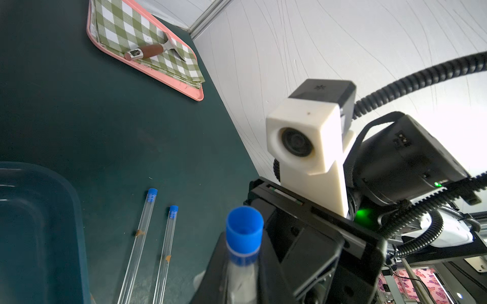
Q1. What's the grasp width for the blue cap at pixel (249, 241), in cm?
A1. About 1.4 cm.

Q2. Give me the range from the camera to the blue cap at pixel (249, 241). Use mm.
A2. That's 65 mm.

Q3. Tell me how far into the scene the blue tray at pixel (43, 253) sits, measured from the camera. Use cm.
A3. The blue tray at pixel (43, 253) sits about 18.6 cm away.

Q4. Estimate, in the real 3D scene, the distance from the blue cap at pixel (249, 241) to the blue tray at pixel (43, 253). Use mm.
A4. It's about 262 mm.

